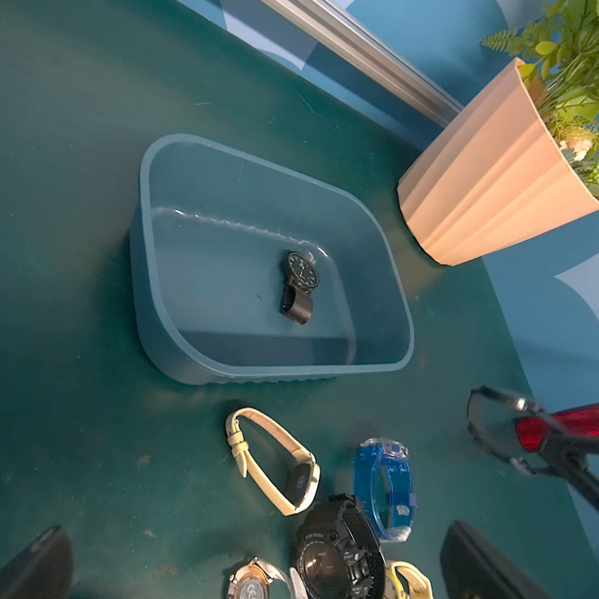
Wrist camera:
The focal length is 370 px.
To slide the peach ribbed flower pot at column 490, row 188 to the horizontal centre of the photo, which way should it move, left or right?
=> left
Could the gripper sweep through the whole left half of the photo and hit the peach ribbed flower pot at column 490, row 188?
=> no
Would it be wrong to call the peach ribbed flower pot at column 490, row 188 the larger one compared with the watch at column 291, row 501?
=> no
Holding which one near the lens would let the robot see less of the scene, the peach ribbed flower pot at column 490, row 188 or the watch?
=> the peach ribbed flower pot
